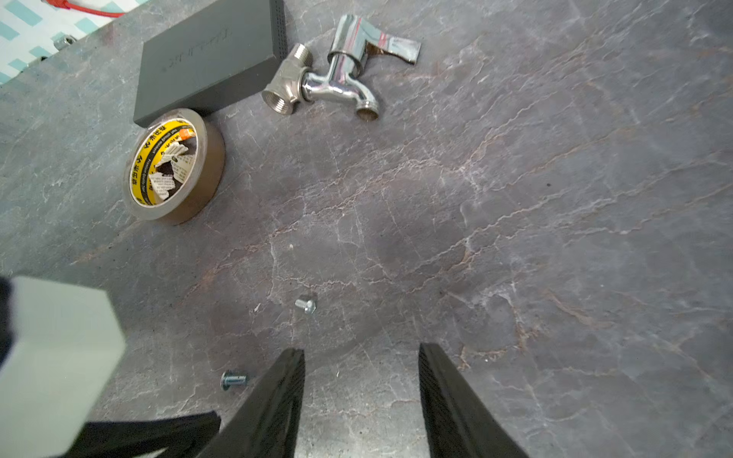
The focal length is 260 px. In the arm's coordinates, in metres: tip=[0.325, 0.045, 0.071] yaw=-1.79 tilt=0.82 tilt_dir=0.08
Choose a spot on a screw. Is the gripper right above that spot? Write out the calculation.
Screw: pixel (230, 379)
Spot straight below the gripper: (394, 346)
Offset right in the image ≈ -0.116 m
Offset up in the image ≈ -0.025 m
Image right, in the arm's axes = (cos(yaw), sin(yaw)) = (cos(-1.79), sin(-1.79)) = (-0.217, -0.976)
Image up, in the arm's axes = (-sin(yaw), cos(yaw)) = (0.976, -0.217)
Move = offset right × image right + offset up × image up = -0.116 × (-0.217, -0.976) + (-0.025) × (0.976, -0.217) = (0.001, 0.119) m
New position = tip + move = (0.325, 0.045) + (0.001, 0.119) = (0.326, 0.164) m
Length of the move = √(0.001² + 0.119²) = 0.119 m
Lined up (within 0.02 m)? 0.119 ≥ 0.02, so no
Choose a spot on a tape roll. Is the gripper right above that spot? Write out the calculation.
Tape roll: pixel (179, 134)
Spot straight below the gripper: (394, 346)
Offset right in the image ≈ -0.212 m
Offset up in the image ≈ 0.173 m
Image right, in the arm's axes = (cos(yaw), sin(yaw)) = (cos(-1.79), sin(-1.79)) = (-0.217, -0.976)
Image up, in the arm's axes = (-sin(yaw), cos(yaw)) = (0.976, -0.217)
Move = offset right × image right + offset up × image up = -0.212 × (-0.217, -0.976) + 0.173 × (0.976, -0.217) = (0.215, 0.169) m
New position = tip + move = (0.325, 0.045) + (0.215, 0.169) = (0.540, 0.214) m
Length of the move = √(0.215² + 0.169²) = 0.273 m
Lined up (within 0.02 m)? 0.273 ≥ 0.02, so no
